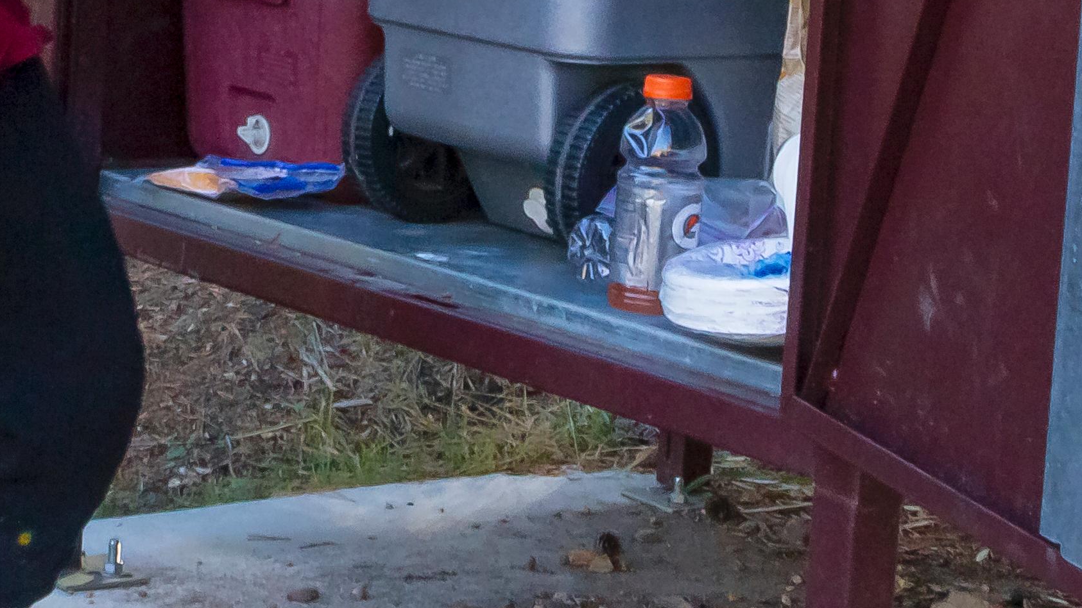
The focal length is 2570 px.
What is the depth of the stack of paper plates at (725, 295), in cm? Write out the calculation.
Endpoints: (659, 289), (788, 288)
Actual span: about 14.4 cm
Span in pixels = sqrt((788 - 659)^2 + (289 - 288)^2) = 129 px
Depth = focal length * actual span / span in pixels = 2570 * 14.4 / 129 = 286.9 cm
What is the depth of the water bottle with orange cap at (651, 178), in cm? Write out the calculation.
Endpoints: (672, 72), (645, 313)
Actual span: about 29.2 cm
Span in pixels = sqrt((672 - 645)^2 + (313 - 72)^2) = 243 px
Depth = focal length * actual span / span in pixels = 2570 * 29.2 / 243 = 308.8 cm
